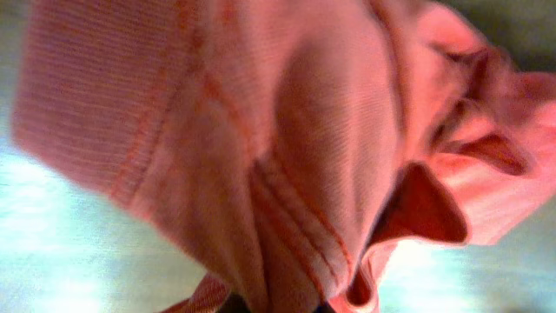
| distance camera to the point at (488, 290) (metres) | 0.384 |
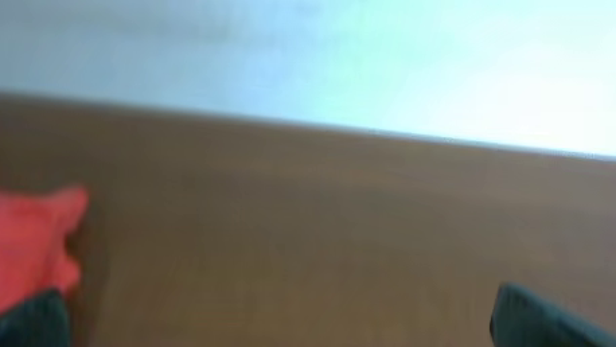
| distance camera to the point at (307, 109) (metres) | 0.658 |
